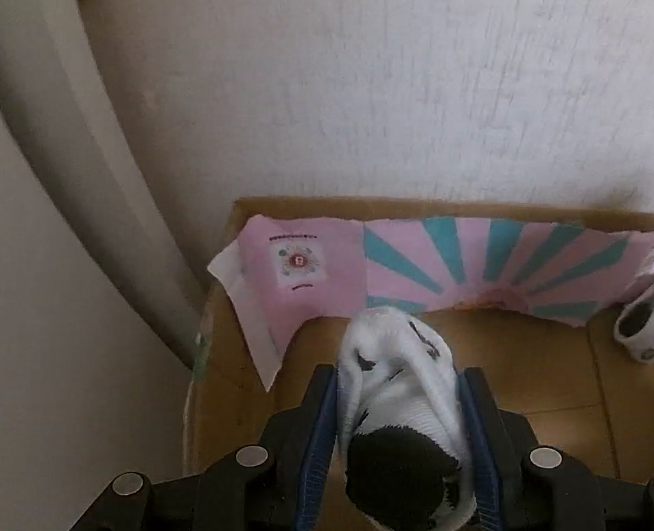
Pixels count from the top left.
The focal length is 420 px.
the open cardboard box @ (565, 401) z distance from camera (centimetres): 24.8
depth of point (109, 527) (centimetres): 5.9
camera distance difference point (611, 357) vs point (411, 492) (centimetres): 17.0
point (213, 492) or point (514, 171) farther away: point (514, 171)
depth to point (588, 14) (centimetres): 12.6
depth of point (430, 137) (centimetres): 19.1
